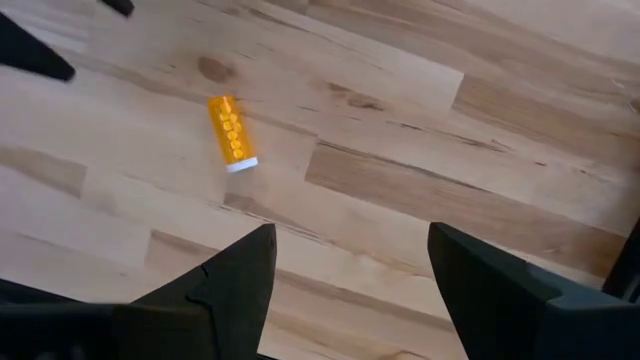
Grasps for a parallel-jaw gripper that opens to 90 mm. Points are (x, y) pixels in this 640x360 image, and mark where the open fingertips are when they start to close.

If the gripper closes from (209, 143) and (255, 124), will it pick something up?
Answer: Yes

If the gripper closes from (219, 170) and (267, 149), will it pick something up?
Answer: Yes

